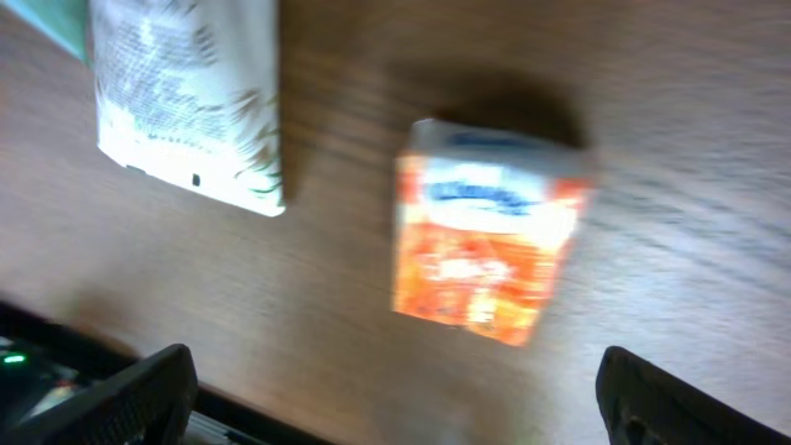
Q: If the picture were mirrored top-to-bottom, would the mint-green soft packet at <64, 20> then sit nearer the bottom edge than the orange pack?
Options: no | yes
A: yes
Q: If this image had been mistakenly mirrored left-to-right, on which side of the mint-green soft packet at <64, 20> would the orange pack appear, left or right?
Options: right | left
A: left
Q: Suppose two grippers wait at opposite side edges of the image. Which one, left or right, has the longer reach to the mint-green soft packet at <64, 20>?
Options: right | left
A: right
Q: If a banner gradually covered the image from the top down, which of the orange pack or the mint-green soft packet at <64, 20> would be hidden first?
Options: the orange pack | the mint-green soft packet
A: the mint-green soft packet
